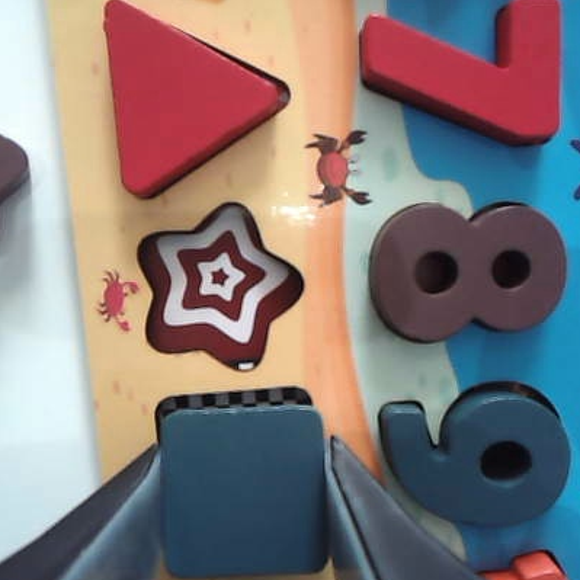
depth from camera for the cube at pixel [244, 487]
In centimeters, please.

Its depth is about 12.0 cm.

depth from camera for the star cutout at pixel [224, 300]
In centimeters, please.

Its depth is about 13.5 cm.

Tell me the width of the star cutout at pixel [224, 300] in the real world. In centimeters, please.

Just about 3.1 cm.

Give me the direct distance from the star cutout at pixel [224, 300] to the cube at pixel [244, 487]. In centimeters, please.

About 3.8 cm apart.

